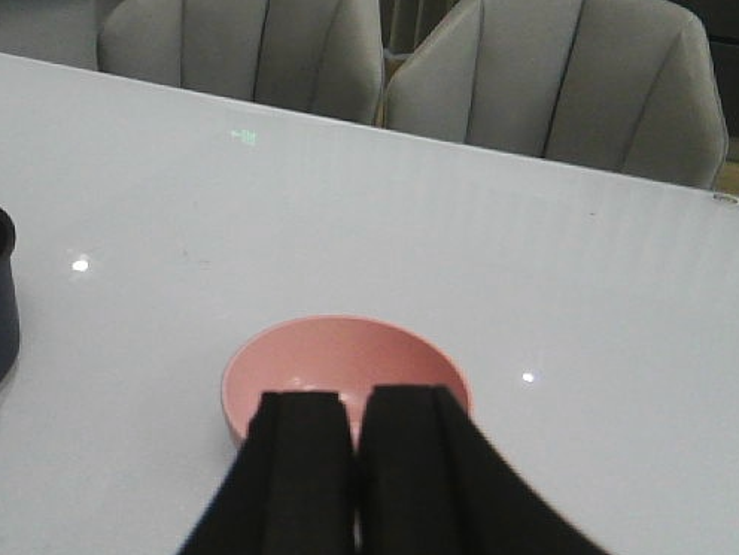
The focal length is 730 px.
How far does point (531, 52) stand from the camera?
112.1 cm

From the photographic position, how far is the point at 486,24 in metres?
1.115

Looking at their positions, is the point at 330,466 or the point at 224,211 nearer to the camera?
the point at 330,466

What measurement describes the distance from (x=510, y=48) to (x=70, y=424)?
90.5cm

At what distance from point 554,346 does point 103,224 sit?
39.4cm

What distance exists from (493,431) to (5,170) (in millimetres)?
540

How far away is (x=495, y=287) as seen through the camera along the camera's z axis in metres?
0.617

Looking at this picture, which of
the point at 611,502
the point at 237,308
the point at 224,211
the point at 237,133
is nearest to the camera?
the point at 611,502

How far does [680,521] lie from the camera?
422 millimetres

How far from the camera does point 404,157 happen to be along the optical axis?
0.844 meters

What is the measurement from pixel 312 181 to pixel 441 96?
16.98 inches

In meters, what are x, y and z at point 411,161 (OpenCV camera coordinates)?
(0.049, -0.132, 0.837)

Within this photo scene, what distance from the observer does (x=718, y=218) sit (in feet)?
2.551

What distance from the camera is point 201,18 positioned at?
3.957 ft

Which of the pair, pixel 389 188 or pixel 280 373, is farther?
pixel 389 188

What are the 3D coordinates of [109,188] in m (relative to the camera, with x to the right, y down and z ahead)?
(-0.253, -0.086, 0.702)

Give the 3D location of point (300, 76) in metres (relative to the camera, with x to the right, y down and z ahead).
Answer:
(-0.115, -0.332, 1.199)

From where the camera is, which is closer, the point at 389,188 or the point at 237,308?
the point at 237,308

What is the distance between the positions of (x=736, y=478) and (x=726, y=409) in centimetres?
6.7

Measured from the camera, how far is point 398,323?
557 mm

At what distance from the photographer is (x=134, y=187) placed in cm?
71.1

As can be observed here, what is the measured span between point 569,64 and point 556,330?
0.676 m

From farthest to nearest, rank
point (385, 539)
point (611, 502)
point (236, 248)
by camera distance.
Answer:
point (236, 248), point (611, 502), point (385, 539)
